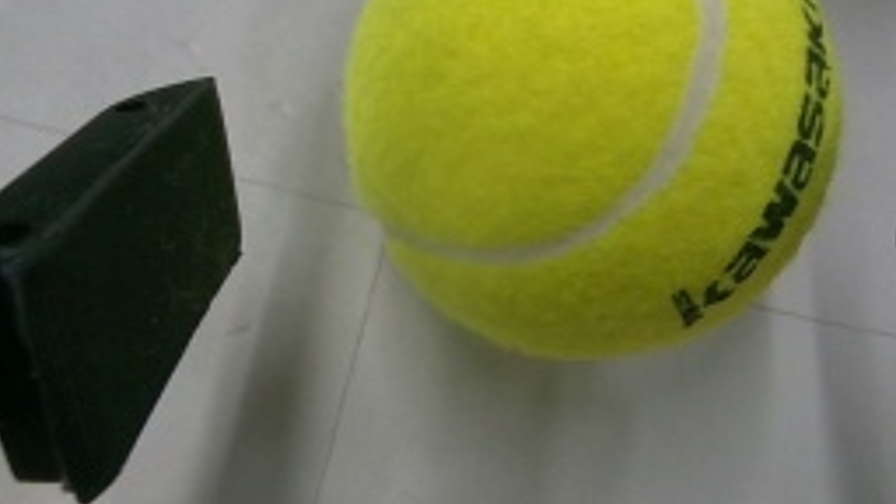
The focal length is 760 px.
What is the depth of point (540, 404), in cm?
12.5
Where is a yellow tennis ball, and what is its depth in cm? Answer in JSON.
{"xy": [593, 106], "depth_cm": 8.0}
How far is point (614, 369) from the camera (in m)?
0.130
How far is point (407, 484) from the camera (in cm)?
11.6
